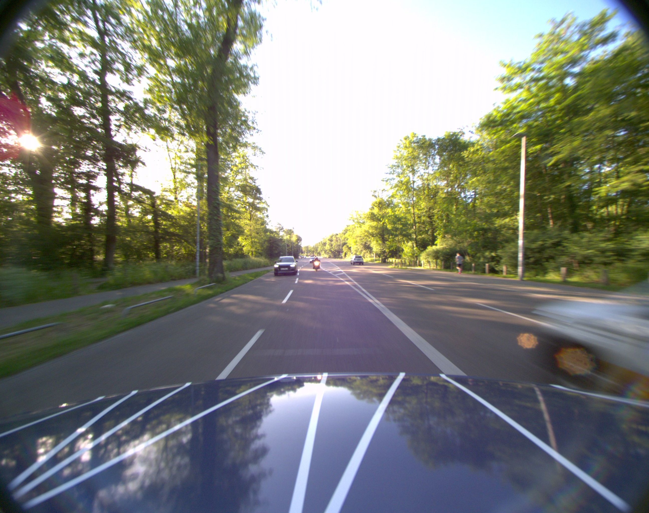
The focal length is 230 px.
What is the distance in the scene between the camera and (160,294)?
951 cm

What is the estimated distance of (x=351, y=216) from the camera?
78.7 metres

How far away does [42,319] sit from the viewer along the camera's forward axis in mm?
6263

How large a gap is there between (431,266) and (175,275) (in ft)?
85.3

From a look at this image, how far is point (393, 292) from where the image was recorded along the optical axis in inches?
408

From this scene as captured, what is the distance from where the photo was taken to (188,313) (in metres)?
7.31

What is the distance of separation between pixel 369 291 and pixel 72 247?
58.0ft

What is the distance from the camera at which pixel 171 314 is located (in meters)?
6.87

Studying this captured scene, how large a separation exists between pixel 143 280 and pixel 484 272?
23.1m

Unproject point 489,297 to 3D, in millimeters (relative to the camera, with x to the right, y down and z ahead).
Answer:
(6434, 1507, 8937)

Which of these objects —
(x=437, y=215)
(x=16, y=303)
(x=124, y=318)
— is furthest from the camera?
(x=437, y=215)

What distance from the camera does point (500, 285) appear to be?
1224 cm

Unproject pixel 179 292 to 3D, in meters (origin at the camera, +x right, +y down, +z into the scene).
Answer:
(-6.42, 1.47, 9.99)

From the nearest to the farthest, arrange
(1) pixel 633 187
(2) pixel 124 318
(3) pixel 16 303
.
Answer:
(2) pixel 124 318
(3) pixel 16 303
(1) pixel 633 187

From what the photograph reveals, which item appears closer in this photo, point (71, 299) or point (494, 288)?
point (71, 299)

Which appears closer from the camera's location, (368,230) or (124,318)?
(124,318)

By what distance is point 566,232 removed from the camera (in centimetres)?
1521

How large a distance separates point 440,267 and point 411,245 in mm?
10719

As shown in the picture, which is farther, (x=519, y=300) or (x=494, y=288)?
(x=494, y=288)

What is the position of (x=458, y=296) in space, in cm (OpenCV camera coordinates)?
(533, 151, 918)

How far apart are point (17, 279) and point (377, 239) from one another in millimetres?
46491

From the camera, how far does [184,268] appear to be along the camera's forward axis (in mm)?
16003

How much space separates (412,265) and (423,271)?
11.7 m
